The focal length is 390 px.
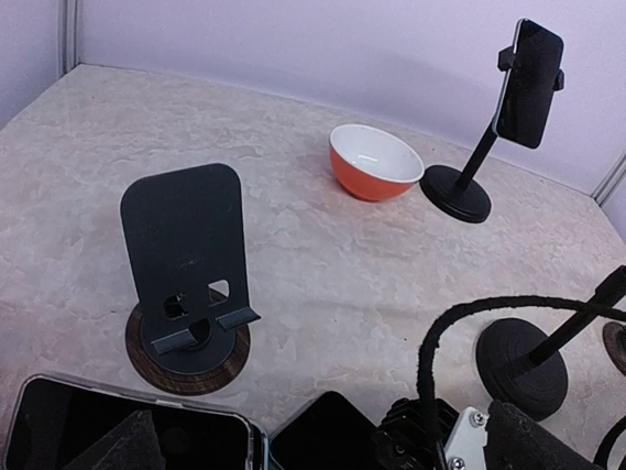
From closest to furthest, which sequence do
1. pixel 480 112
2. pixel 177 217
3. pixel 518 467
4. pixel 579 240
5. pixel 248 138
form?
pixel 518 467
pixel 177 217
pixel 248 138
pixel 579 240
pixel 480 112

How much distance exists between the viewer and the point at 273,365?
0.903ft

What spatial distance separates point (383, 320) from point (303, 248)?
0.103m

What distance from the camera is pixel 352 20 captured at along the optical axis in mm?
558

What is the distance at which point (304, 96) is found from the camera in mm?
653

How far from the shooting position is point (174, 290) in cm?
20.6

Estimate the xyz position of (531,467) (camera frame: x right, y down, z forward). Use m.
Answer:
(0.049, 0.052, 0.067)

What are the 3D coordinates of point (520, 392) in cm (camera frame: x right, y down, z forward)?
(18.5, 13.9, 29.2)

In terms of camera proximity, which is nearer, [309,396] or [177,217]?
[177,217]

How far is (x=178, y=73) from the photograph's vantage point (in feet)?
2.017

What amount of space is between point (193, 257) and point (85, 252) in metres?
0.160

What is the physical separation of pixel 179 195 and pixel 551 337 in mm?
324

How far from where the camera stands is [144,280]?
193mm

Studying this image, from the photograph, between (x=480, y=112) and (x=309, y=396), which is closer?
(x=309, y=396)

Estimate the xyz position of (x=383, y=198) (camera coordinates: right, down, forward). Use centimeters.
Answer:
(8.0, -4.1, 43.6)

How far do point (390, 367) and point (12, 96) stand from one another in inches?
24.36

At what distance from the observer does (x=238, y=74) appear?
0.620 metres

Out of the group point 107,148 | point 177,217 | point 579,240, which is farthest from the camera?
point 579,240

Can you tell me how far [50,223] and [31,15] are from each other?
0.381m

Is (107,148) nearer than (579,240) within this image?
Yes

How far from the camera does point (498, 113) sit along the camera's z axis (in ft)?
1.261

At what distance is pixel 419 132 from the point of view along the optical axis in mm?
661

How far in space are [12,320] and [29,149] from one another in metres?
0.240
